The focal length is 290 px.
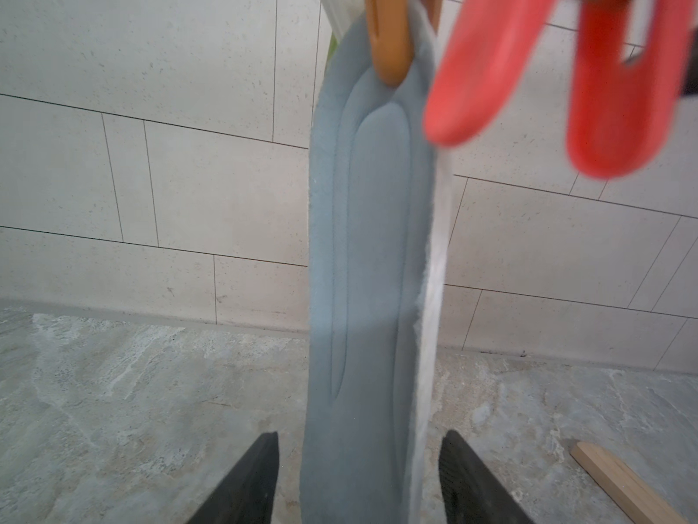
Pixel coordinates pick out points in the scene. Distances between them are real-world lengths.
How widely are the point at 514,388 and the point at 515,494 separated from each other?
0.12 metres

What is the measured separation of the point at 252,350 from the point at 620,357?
1.669ft

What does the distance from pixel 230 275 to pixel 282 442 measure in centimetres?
19.1

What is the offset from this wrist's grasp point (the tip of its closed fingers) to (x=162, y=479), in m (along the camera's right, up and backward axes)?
(-0.126, -0.081, -0.100)

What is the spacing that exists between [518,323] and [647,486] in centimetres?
18.6

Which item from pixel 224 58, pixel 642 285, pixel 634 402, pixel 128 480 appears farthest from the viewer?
pixel 642 285

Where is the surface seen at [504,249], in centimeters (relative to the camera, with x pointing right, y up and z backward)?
(18.8, 1.3, -34.7)

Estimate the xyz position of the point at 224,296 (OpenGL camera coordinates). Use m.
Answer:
(-0.150, -0.040, -0.358)

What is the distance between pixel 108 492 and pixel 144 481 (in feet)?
0.06

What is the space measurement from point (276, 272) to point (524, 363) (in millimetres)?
322

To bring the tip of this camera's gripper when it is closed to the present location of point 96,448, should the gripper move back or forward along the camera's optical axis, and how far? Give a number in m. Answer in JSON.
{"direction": "forward", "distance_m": 0.113}

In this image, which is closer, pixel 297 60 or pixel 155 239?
pixel 297 60

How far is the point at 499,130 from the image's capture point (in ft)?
0.99

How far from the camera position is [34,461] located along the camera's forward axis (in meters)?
0.19

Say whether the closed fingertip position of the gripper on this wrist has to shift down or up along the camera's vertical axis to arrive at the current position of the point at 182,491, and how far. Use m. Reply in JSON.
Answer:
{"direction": "down", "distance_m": 0.085}

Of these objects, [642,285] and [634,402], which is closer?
[634,402]

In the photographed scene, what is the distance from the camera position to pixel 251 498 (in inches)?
2.69

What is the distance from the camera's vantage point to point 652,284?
366 millimetres

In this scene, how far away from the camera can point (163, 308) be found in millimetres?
362

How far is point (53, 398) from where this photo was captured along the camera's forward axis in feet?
0.78

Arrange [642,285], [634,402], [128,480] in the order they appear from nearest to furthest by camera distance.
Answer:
1. [128,480]
2. [634,402]
3. [642,285]

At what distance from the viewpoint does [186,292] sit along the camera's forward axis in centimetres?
35.5

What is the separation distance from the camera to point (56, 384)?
0.25 m

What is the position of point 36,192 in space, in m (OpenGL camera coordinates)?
(-0.317, 0.066, -0.313)

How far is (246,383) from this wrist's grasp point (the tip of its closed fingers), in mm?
211

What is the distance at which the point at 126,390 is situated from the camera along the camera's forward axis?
0.824 ft

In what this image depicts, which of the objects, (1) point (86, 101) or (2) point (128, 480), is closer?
(2) point (128, 480)
